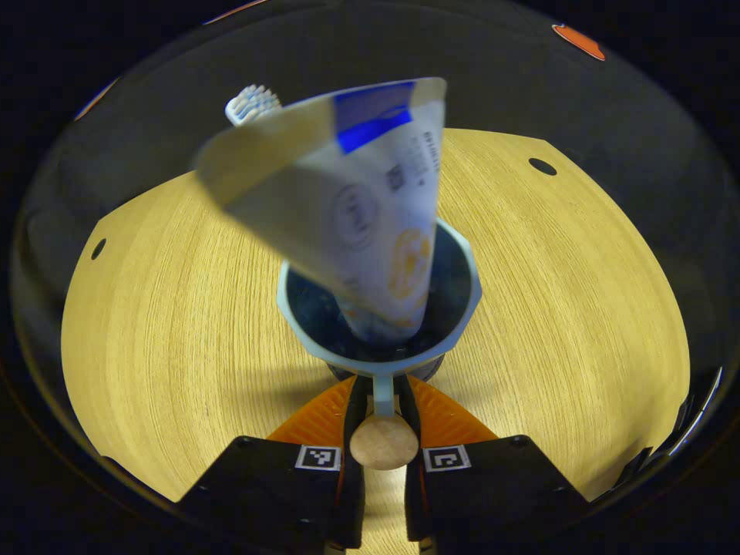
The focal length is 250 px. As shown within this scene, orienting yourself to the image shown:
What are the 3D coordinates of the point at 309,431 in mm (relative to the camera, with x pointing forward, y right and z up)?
(77, -25, -68)

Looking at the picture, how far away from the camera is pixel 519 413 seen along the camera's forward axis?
18.5cm

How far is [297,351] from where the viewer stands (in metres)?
0.238

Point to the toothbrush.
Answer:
[252, 102]

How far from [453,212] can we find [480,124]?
29.2 cm

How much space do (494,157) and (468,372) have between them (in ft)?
1.580

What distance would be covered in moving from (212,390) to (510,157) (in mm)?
704

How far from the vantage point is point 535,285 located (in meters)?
0.264

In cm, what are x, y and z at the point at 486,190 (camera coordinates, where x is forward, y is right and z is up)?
(35.9, 19.3, 16.9)

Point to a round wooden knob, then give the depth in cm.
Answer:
[384,442], 6.9 cm

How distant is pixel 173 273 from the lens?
11.67 inches

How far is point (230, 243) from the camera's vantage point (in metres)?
0.319

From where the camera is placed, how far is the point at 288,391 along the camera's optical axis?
21.6 cm

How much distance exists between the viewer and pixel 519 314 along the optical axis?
9.68 inches

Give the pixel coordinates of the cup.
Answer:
(464,289)

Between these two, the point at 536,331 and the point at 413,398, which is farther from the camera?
the point at 536,331

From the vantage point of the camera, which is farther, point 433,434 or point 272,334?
point 272,334

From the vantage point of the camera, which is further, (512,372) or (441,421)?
(512,372)

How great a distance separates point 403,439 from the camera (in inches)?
2.72

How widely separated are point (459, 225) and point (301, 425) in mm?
318

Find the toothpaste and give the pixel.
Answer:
[360, 223]
